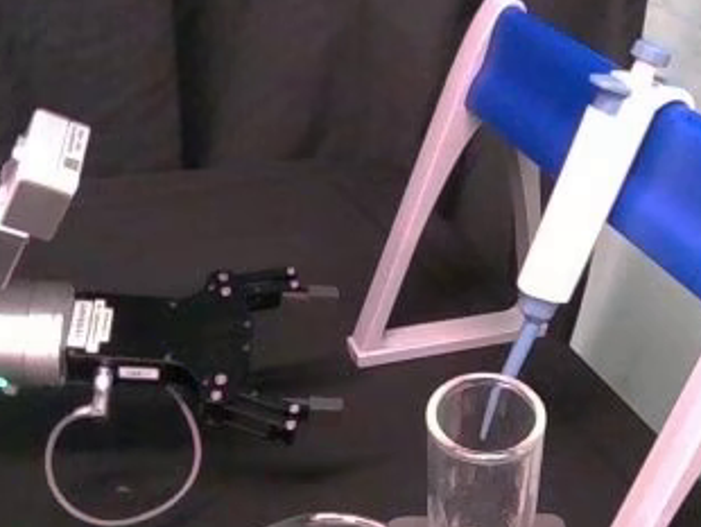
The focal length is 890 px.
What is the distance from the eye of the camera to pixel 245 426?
19.05 inches

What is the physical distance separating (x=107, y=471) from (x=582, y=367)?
1.177 feet

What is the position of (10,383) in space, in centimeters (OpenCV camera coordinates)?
(-17.7, 6.3, 47.7)

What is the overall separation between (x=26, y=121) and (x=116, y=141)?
0.271 ft

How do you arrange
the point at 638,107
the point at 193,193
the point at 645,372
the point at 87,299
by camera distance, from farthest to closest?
1. the point at 645,372
2. the point at 193,193
3. the point at 87,299
4. the point at 638,107

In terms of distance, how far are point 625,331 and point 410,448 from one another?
1.905ft

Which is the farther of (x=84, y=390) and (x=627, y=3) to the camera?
(x=627, y=3)

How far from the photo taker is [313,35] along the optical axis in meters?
0.893

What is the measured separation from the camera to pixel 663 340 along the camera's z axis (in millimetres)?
1027

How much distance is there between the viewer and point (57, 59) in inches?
32.06

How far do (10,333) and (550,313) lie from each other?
0.278 metres

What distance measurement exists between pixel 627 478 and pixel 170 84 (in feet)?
1.797

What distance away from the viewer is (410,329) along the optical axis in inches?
27.19

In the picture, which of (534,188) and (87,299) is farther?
(534,188)

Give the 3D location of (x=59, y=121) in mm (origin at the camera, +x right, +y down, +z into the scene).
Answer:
(-123, -60, 386)

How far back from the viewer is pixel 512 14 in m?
0.546

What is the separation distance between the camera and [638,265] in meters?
1.039

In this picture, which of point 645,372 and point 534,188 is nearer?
point 534,188

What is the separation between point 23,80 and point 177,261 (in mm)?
220

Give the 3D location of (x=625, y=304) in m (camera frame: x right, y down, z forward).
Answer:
(0.340, 0.050, 1.080)

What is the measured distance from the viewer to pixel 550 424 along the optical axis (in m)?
0.626

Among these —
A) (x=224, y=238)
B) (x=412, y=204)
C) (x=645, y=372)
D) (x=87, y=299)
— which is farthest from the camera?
(x=645, y=372)

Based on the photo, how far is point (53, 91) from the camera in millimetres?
828
